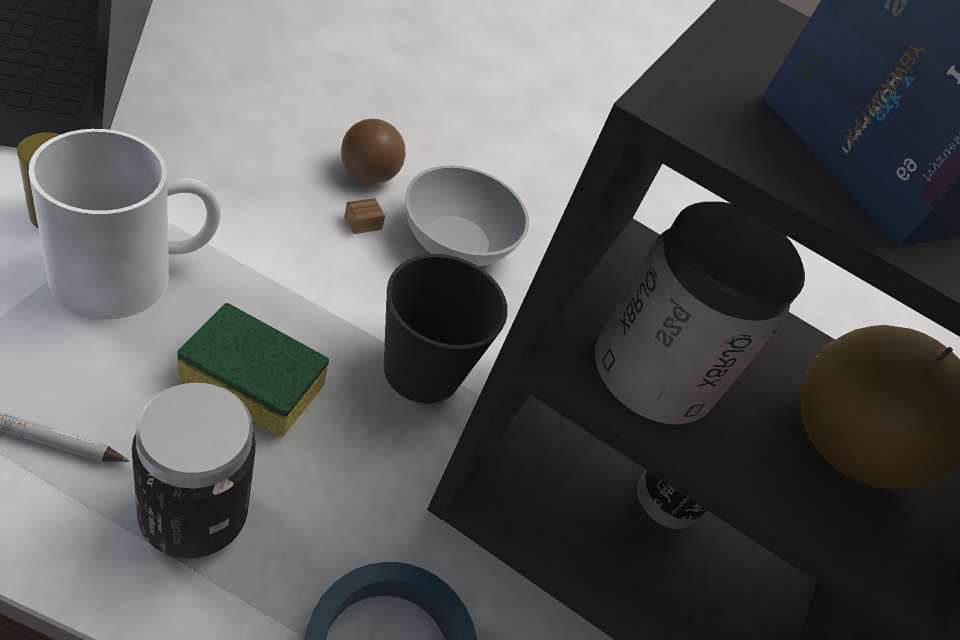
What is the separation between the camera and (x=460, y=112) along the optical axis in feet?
2.829

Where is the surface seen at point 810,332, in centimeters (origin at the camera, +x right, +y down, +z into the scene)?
(20.3, 0.8, 51.7)

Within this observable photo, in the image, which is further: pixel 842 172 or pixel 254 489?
pixel 254 489

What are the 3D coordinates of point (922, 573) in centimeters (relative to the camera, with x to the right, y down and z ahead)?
(22.1, 12.7, 42.1)

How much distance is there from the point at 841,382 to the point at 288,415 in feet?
1.104

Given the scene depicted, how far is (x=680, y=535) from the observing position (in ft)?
1.939

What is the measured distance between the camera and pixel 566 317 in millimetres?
470

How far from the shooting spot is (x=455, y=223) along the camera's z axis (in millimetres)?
748

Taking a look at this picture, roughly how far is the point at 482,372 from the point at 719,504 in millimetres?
267

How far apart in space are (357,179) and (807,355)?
0.414 metres

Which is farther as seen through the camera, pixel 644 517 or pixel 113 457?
pixel 644 517

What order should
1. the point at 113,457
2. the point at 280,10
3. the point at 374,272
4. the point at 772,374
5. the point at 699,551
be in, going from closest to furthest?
the point at 772,374, the point at 113,457, the point at 699,551, the point at 374,272, the point at 280,10

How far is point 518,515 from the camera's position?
0.567 metres

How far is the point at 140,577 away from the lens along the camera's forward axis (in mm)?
490

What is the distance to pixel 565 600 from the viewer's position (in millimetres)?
544

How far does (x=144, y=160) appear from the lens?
0.577 metres

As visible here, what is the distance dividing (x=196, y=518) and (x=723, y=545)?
1.172ft
